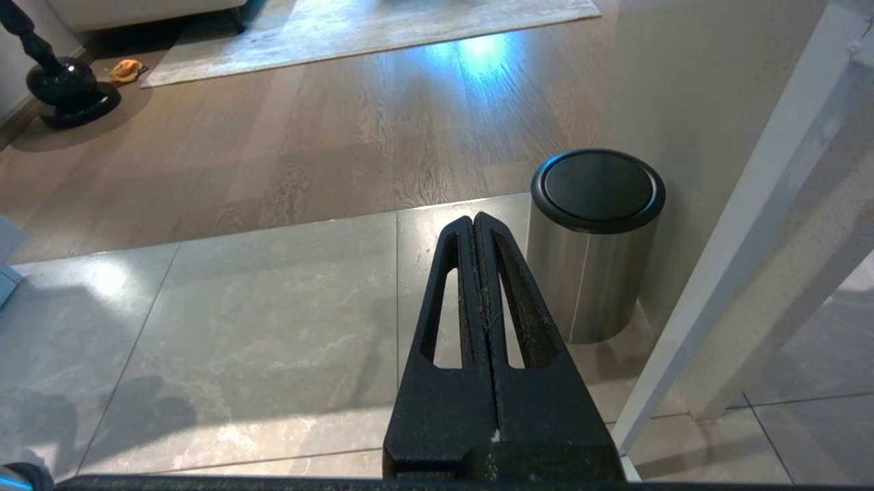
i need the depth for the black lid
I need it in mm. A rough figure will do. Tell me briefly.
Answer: Around 699 millimetres.
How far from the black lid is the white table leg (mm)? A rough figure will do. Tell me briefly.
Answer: Straight line: 452 millimetres.
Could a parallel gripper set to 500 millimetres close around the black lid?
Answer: Yes.
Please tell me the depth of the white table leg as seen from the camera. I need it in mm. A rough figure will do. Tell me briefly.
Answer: Maybe 261 millimetres.
